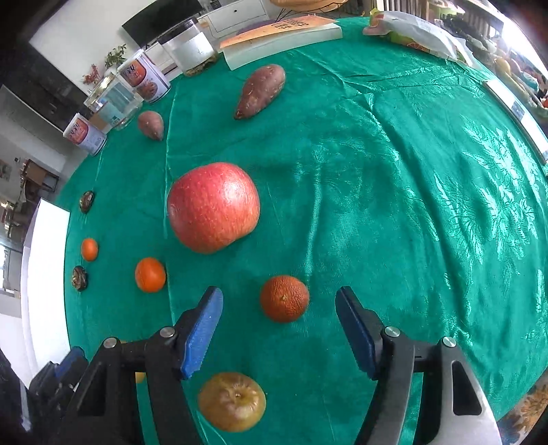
For the bench cloth and the rough fruit, which is farther from the camera? The bench cloth.
Is the breadth of the rough fruit smaller than 2 cm? Nope
Estimate the distance between the camera and the apple. Estimated at 12.2 cm.
